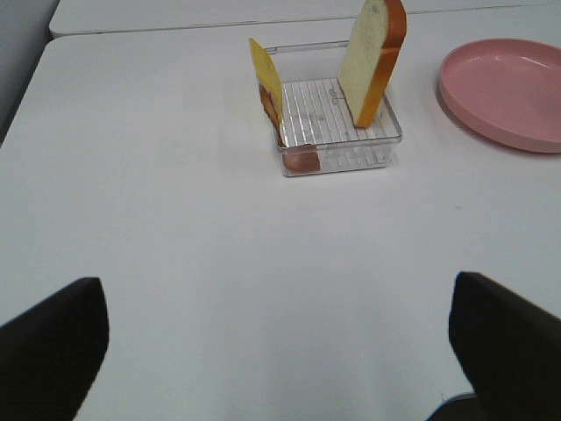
To aim the arm at the slice at (380, 25), jog it 4.5 in right and 2.9 in up.
The remaining forward travel before the fingers are even with the slice at (380, 25) is 15.4 in.
